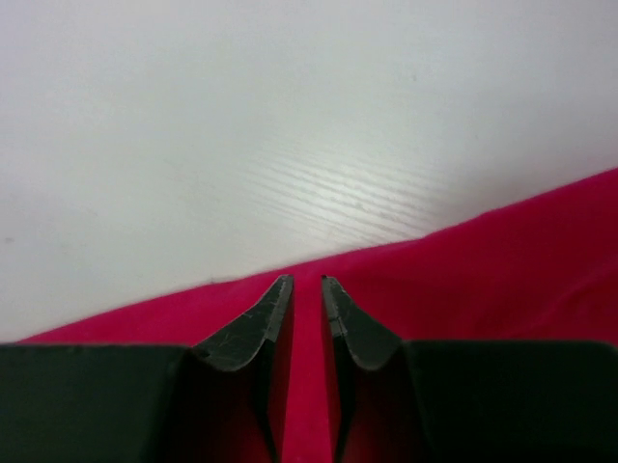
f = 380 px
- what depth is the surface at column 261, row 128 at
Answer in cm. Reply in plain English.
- Its depth is about 21.5 cm.
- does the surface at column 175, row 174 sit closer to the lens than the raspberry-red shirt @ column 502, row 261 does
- No
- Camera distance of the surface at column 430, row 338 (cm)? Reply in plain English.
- Roughly 18.1 cm from the viewpoint.
